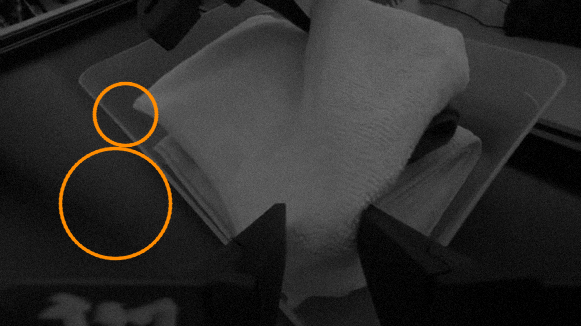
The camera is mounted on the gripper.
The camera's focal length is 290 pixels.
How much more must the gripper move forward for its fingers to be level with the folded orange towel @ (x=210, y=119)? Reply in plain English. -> That'd be 0.087 metres.
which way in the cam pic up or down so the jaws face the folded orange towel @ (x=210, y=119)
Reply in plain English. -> Nudge it up.
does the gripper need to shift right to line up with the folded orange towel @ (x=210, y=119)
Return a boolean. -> false
